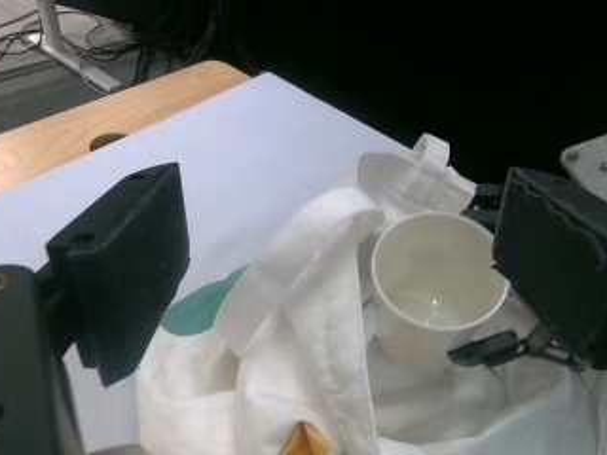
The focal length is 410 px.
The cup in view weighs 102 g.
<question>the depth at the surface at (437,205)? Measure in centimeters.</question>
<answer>35.5</answer>
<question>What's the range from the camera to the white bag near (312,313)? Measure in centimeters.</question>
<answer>22.1</answer>
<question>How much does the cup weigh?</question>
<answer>102 g</answer>
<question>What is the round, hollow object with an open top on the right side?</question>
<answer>It's a cup.</answer>
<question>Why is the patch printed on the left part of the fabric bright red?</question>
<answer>The patch on the left part of the fabric is actually green, not red.</answer>
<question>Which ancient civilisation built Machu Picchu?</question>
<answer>The Inca</answer>
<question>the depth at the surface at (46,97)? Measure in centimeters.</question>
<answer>147.5</answer>
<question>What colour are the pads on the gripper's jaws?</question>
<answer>The gripper's pads are black.</answer>
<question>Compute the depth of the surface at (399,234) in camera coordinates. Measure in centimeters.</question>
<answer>27.5</answer>
